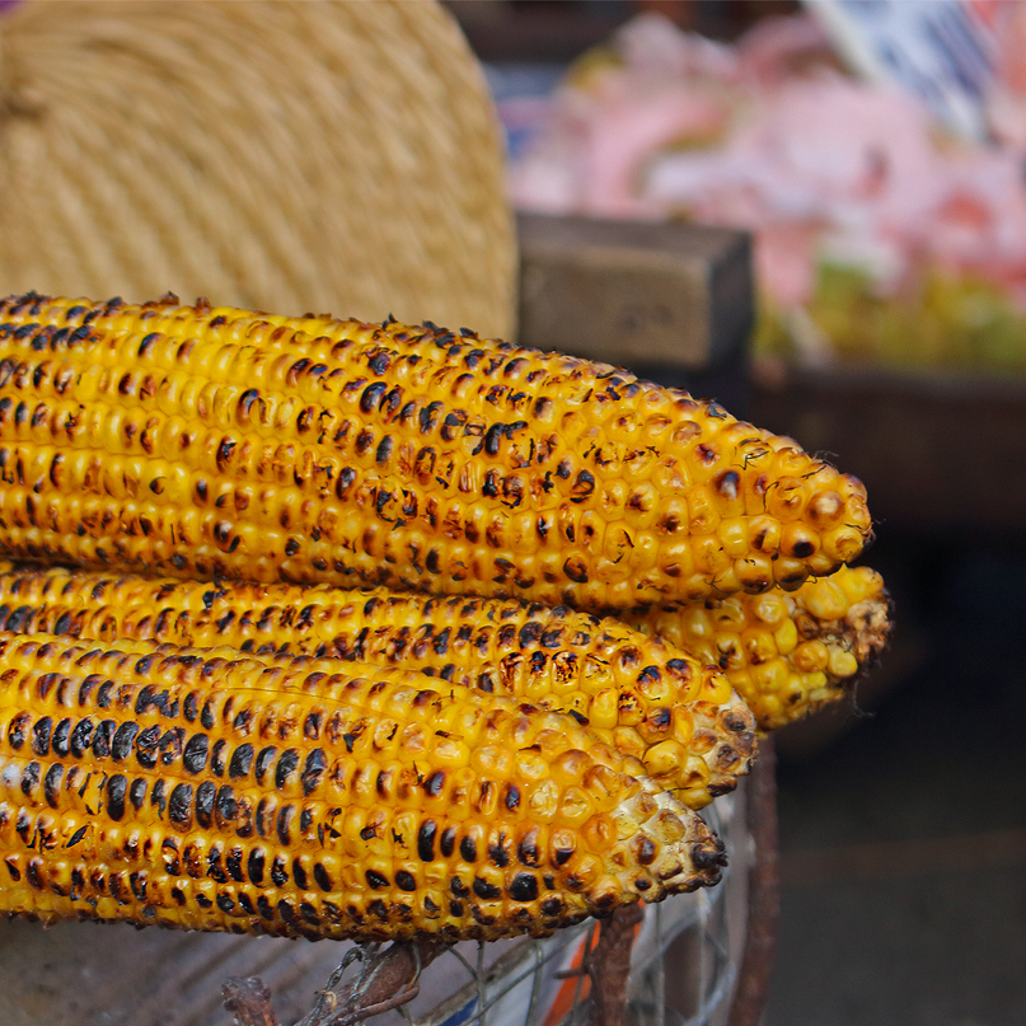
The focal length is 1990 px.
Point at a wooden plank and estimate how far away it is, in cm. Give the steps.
Position in the image: (636, 291)
Edges: (520, 273), (753, 308)
Span in the image = √((753 - 520)² + (308 - 273)²) = 236 px
Actual span ≈ 6.7 cm
Distance from the camera = focal length · actual span / span in the image = 1990 · 6.7 / 236 = 56.5 cm
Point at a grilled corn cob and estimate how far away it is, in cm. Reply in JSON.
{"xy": [145, 791], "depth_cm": 33.1}
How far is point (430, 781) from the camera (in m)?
0.32
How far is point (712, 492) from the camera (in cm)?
32.9
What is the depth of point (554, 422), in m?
0.34
